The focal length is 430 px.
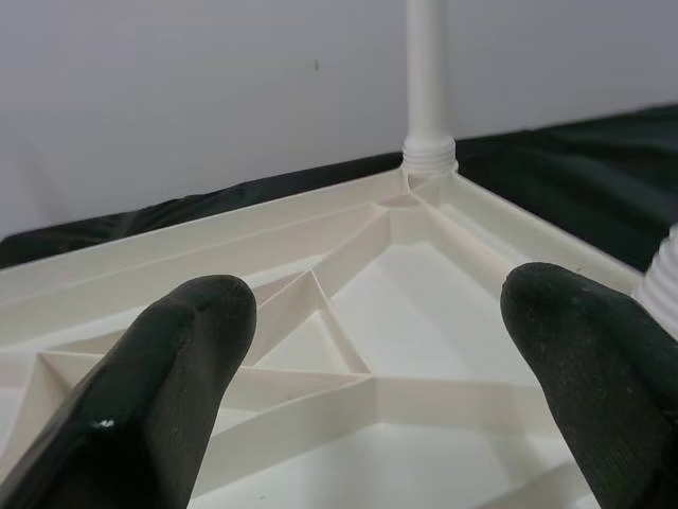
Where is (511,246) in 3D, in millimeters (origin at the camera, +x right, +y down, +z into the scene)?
(125, -6, 315)

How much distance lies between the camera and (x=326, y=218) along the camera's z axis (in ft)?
1.232

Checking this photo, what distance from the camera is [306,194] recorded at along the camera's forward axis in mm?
390

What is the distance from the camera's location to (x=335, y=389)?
0.650 ft

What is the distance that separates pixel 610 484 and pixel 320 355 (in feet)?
0.633

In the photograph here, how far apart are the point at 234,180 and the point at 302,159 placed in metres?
0.098

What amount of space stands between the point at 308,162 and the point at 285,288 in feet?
1.153

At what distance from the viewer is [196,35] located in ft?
1.708

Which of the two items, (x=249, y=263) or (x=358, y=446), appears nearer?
(x=358, y=446)

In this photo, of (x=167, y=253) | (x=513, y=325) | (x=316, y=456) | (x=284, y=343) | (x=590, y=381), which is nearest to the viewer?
(x=590, y=381)

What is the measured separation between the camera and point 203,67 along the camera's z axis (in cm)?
53.6

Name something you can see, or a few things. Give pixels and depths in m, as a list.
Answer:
- ribbed underside (424, 276): 0.314 m

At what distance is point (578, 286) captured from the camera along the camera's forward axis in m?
0.082

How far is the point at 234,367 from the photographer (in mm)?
93

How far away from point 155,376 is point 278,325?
22.0 centimetres

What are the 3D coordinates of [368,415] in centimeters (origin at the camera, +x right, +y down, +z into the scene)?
(1.4, 7.6, 20.6)

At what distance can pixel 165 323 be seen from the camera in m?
0.070

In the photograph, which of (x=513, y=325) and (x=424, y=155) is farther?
(x=424, y=155)
